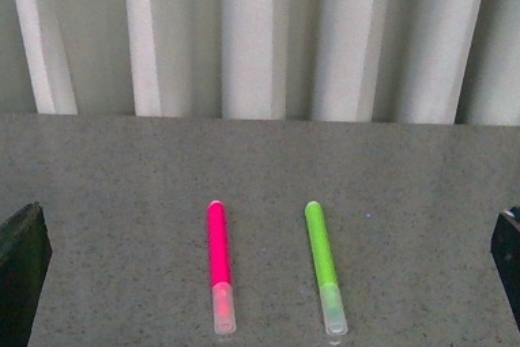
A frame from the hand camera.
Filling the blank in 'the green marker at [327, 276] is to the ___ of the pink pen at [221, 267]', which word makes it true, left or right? Right
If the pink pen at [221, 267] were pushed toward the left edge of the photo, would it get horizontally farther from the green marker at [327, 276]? Yes
